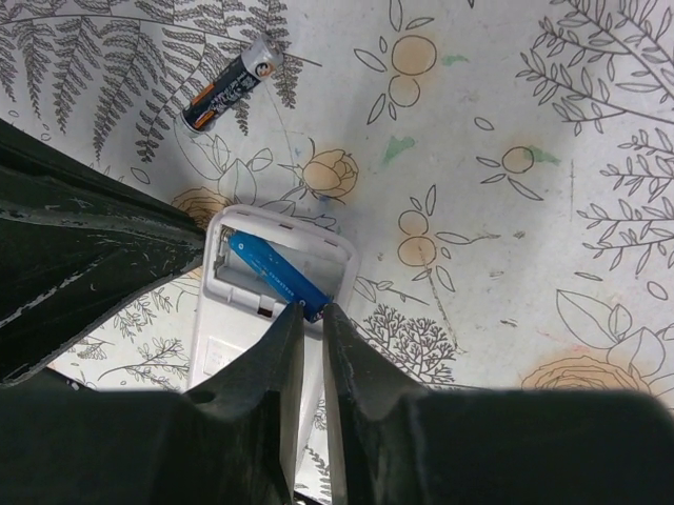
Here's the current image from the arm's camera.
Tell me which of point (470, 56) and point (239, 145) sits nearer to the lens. Point (470, 56)
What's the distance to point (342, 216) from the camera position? Around 15.7 centimetres
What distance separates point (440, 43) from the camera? Around 13.0 centimetres
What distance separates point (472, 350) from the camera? Around 16.3 centimetres
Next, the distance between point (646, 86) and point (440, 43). Around 5.4 centimetres
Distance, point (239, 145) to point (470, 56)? Around 7.9 centimetres
